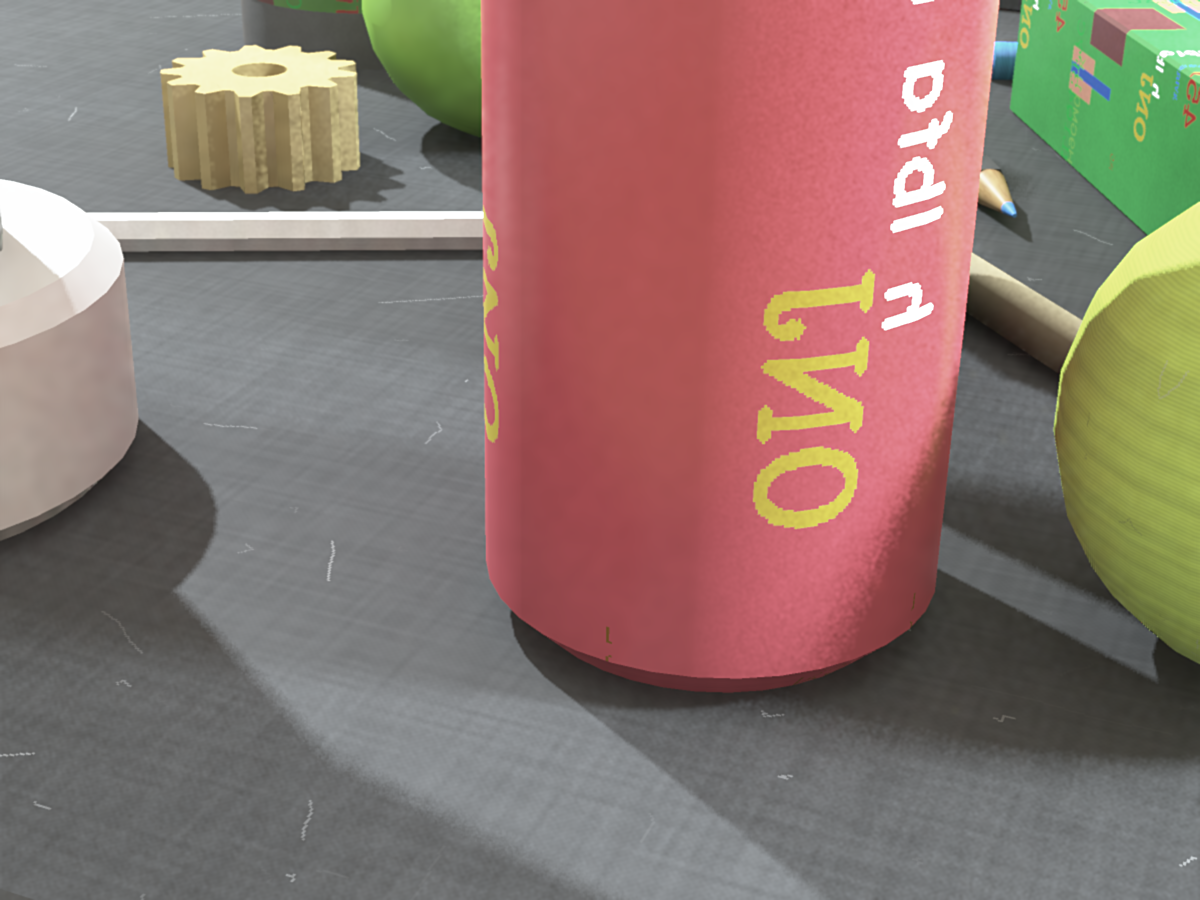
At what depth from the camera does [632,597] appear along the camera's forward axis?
0.236 metres

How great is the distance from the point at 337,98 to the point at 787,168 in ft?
0.756

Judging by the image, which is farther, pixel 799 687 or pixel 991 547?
pixel 991 547

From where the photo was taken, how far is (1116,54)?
418 millimetres

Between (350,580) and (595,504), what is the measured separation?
0.052 meters

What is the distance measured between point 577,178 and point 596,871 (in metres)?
0.077

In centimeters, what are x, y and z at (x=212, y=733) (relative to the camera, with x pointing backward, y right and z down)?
(-23.7, -4.8, 3.5)

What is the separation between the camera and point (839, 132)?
0.689 feet

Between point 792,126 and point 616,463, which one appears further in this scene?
point 616,463

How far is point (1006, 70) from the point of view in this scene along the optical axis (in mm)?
511

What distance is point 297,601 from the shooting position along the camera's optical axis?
0.871ft

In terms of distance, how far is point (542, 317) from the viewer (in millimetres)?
229

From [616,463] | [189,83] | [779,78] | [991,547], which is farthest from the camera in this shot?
[189,83]

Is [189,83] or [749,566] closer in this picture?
[749,566]

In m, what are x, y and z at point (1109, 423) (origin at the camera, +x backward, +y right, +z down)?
(-0.232, 0.061, -0.003)

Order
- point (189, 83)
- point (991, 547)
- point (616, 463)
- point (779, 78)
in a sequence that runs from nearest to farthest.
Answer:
1. point (779, 78)
2. point (616, 463)
3. point (991, 547)
4. point (189, 83)

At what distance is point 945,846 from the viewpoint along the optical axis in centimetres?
21.9

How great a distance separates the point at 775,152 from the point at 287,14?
0.331 metres

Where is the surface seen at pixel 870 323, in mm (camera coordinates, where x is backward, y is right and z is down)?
(-222, 31, -15)

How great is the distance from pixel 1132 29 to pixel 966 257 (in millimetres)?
202

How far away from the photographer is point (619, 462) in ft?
0.752

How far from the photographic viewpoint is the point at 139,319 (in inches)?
13.99

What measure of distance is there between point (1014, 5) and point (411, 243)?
27.4 cm
